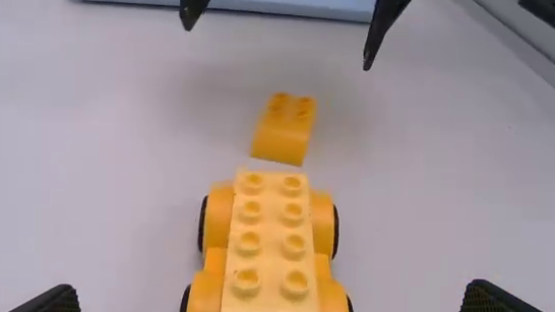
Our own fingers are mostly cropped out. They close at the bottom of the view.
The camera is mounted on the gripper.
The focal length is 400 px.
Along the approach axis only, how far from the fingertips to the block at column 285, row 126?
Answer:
0.159 m ahead.
